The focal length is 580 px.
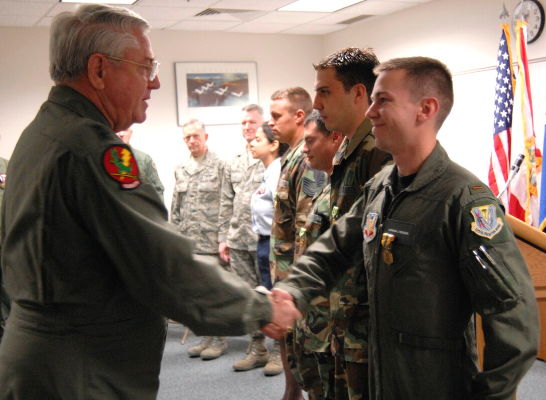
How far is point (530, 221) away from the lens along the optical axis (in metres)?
4.41

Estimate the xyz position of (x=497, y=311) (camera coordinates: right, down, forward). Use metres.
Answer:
(0.55, 0.27, 1.41)

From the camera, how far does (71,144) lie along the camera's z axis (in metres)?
1.35

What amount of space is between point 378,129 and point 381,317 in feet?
1.80

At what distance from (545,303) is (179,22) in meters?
5.31

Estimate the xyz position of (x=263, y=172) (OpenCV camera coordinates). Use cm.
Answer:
(-7, -21, 441)

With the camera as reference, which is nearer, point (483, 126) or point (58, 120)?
point (58, 120)

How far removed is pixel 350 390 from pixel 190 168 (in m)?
3.36

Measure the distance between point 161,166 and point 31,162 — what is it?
580 centimetres

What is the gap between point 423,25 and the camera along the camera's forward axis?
6184 mm

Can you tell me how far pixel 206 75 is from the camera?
7266mm

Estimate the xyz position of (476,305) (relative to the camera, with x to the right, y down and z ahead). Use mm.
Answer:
(515, 266, 1467)

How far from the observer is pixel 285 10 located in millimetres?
6289

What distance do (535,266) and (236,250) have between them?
98.5 inches

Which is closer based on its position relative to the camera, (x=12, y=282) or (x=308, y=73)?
(x=12, y=282)

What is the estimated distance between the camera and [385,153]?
80.9 inches

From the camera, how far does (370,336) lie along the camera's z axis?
67.3 inches

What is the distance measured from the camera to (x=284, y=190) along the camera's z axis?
10.3ft

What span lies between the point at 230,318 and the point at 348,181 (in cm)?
83

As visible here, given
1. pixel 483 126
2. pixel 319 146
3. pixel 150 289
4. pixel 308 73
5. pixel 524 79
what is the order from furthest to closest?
1. pixel 308 73
2. pixel 483 126
3. pixel 524 79
4. pixel 319 146
5. pixel 150 289

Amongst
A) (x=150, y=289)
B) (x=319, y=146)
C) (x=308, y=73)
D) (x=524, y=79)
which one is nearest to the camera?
(x=150, y=289)

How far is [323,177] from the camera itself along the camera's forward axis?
2.87 metres

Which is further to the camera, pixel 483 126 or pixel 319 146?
pixel 483 126
